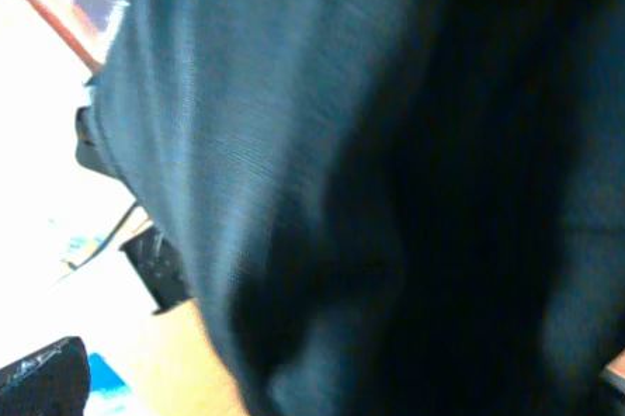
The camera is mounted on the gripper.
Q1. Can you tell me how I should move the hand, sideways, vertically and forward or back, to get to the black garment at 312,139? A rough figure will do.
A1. 0 centimeters right, 5 centimeters up, 0 centimeters back.

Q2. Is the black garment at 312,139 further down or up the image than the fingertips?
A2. Up.

